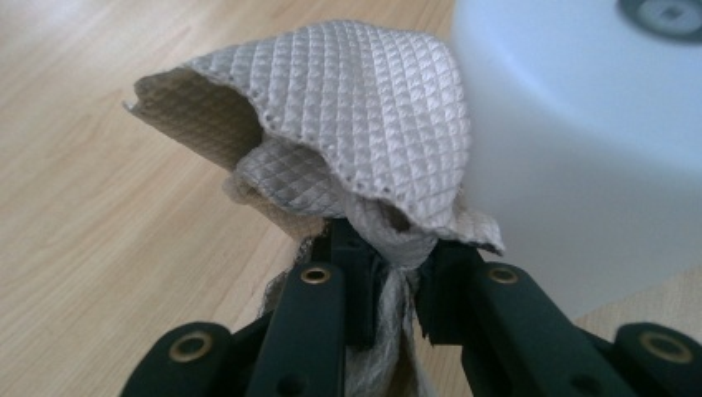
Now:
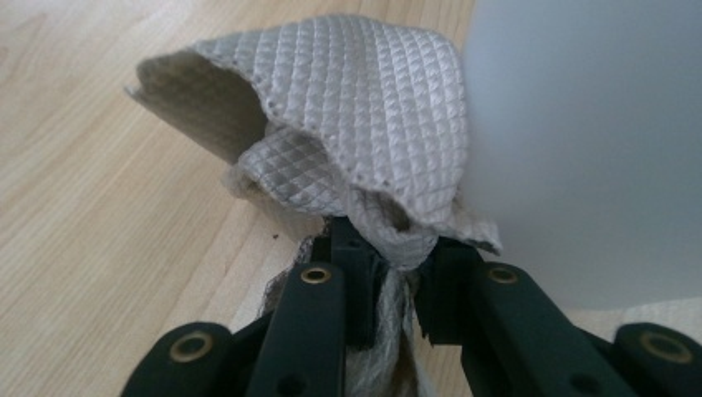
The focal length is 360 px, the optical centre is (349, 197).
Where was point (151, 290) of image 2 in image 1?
[192, 306]
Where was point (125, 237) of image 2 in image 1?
[173, 263]
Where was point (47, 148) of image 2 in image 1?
[116, 192]
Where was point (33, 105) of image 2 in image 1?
[108, 158]
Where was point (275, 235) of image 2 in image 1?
hidden
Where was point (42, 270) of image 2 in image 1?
[107, 287]
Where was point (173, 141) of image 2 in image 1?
[215, 190]
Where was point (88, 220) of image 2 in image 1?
[145, 250]
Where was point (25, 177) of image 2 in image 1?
[98, 214]
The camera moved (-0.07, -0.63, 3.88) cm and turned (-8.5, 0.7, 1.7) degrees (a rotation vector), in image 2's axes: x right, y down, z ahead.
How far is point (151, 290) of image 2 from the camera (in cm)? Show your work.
Same point in image 1: (192, 306)
Lens distortion: small
Corrected for the turn = (192, 306) rotated by (8.5, -0.7, -1.7) degrees = (195, 255)
Parallax in x = 195 - 151 = 44 px
Pixels from centre = 195 - 349 = -154 px
Depth = (focal length · move right - pixels from centre · move ahead) / parallax = (360 · (-0.07) - (-154) · 3.88) / 44 = (-25.2 - (-597.52)) / 44 = 572.32 / 44 = 13.0 cm
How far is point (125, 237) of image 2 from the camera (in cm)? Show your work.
Same point in image 1: (173, 263)
Lens distortion: small
Corrected for the turn = (173, 263) rotated by (8.5, -0.7, -1.7) degrees = (172, 214)
Parallax in x = 172 - 125 = 47 px
Pixels from centre = 172 - 349 = -177 px
Depth = (focal length · move right - pixels from centre · move ahead) / parallax = (360 · (-0.07) - (-177) · 3.88) / 47 = (-25.2 - (-686.76)) / 47 = 661.56 / 47 = 14.1 cm
